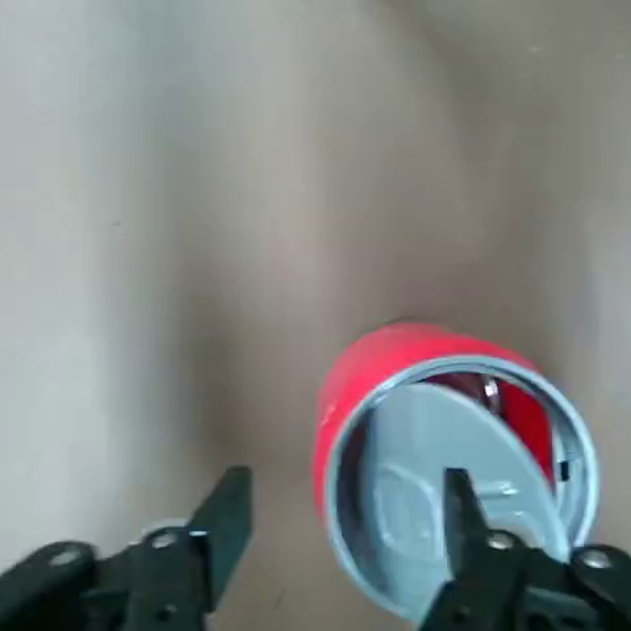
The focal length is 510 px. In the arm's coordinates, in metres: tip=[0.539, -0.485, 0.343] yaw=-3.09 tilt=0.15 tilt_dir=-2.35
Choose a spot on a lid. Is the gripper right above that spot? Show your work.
Lid: pixel (423, 427)
Going straight down, the gripper lands at: (333, 368)
Offset right in the picture ~ 0.048 m
Offset up in the picture ~ -0.013 m
Picture right, in the arm's axes = (cos(yaw), sin(yaw)) = (cos(-3.09), sin(-3.09)) = (-0.999, -0.052)
Picture up, in the arm's axes = (-sin(yaw), cos(yaw)) = (0.052, -0.999)
Move = offset right * picture right + offset up * picture up = 0.048 * (-0.999, -0.052) + (-0.013) * (0.052, -0.999) = (-0.049, 0.010) m
New position = tip + move = (0.539, -0.485) + (-0.049, 0.010) = (0.490, -0.475) m
Distance to move = sqrt((-0.049)**2 + 0.010**2) = 0.050 m
Lined up (within 0.02 m)? 0.050 >= 0.02, so no
